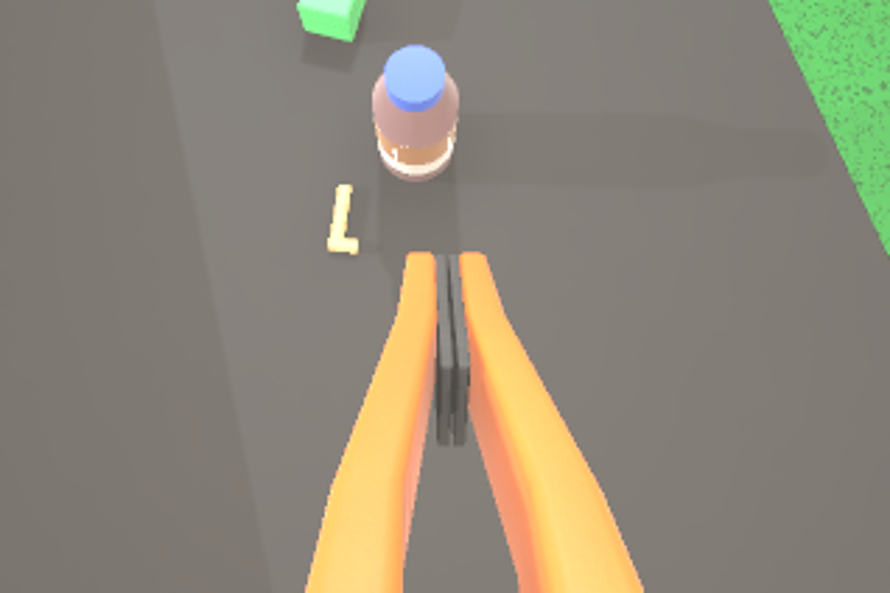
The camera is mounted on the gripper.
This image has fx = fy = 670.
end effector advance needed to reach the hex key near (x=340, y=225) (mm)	213
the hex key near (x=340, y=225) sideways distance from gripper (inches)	left: 2.0
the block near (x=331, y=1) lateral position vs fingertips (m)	left: 0.058
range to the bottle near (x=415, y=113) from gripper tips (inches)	7.1
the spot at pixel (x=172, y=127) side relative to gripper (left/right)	left
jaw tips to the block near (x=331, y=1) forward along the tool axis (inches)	11.5
